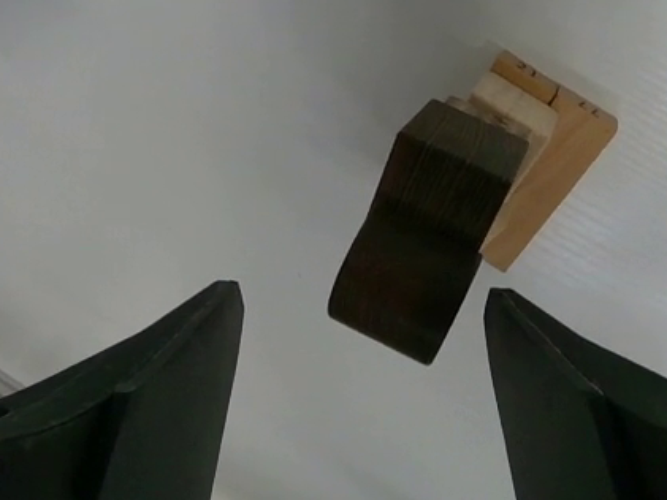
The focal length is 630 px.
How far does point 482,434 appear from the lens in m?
0.32

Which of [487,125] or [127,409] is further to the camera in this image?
[487,125]

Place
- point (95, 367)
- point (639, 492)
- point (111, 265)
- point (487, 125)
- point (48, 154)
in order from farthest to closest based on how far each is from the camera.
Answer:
point (111, 265) → point (48, 154) → point (487, 125) → point (95, 367) → point (639, 492)

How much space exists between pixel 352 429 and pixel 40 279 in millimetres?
223

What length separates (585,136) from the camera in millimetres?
216

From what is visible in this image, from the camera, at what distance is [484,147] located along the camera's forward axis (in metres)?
0.15

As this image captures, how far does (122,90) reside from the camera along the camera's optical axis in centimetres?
30.8

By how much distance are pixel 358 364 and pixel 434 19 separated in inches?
7.17

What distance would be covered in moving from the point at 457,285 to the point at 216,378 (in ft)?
0.22

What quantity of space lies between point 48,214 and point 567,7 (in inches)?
12.19

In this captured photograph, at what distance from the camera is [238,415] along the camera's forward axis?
396 millimetres

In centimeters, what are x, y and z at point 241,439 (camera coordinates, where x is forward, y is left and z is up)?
(40.7, 5.8, -11.9)

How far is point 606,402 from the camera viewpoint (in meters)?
0.08

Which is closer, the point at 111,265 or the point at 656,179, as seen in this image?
the point at 656,179

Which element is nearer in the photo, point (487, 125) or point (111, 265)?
point (487, 125)

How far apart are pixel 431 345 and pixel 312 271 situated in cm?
14.7

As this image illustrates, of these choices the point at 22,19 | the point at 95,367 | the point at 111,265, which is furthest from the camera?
the point at 111,265

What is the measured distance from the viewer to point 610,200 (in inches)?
9.23

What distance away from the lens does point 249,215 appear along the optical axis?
314 millimetres

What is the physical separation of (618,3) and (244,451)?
33.7 centimetres

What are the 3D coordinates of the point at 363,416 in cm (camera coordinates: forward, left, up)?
(35.1, -1.7, -9.2)

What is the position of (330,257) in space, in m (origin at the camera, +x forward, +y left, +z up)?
(0.305, 0.001, -0.003)

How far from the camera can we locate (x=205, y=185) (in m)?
0.32
